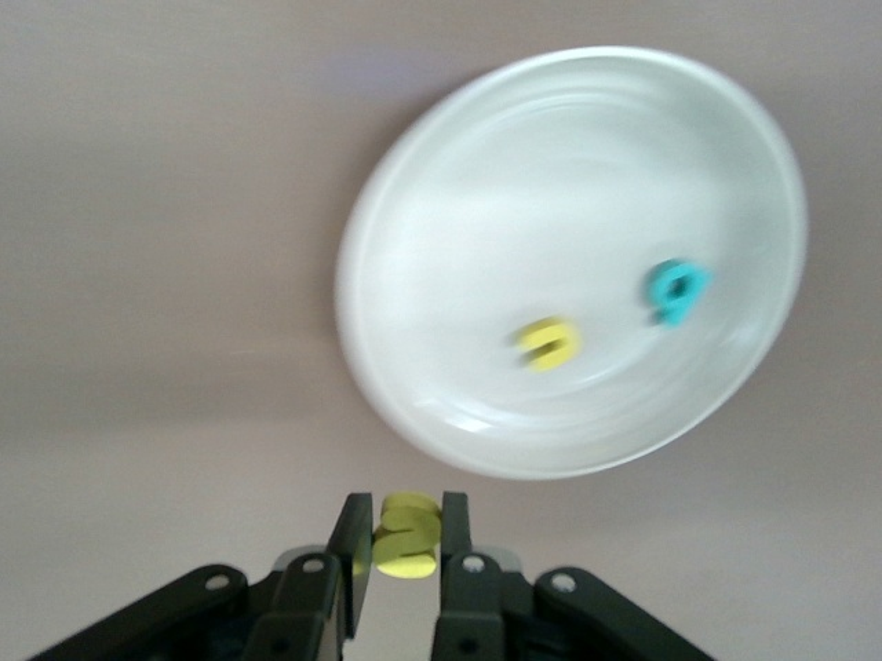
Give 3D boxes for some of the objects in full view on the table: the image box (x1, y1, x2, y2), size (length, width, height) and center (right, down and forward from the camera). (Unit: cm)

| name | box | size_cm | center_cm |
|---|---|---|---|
| white plate | [336, 48, 806, 479] | [19.9, 19.7, 2.5] | [5.9, -1.8, 24.4] |

